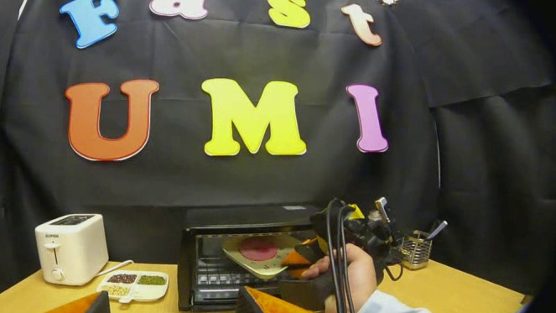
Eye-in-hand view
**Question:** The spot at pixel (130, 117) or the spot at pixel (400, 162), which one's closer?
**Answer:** the spot at pixel (130, 117)

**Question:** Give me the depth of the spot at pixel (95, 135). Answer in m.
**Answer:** around 0.656 m

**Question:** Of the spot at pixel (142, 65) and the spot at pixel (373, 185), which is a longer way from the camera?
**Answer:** the spot at pixel (373, 185)

